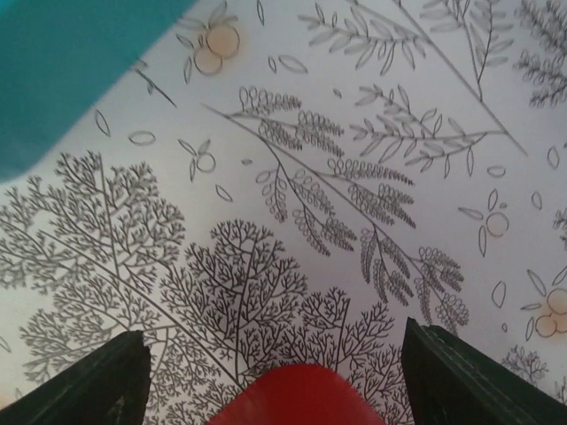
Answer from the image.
Q: For the fingertips to meet the teal box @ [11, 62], what sideways, vertical and forward/back shift is required, in mm?
A: That's 51 mm left, 67 mm up and 2 mm forward.
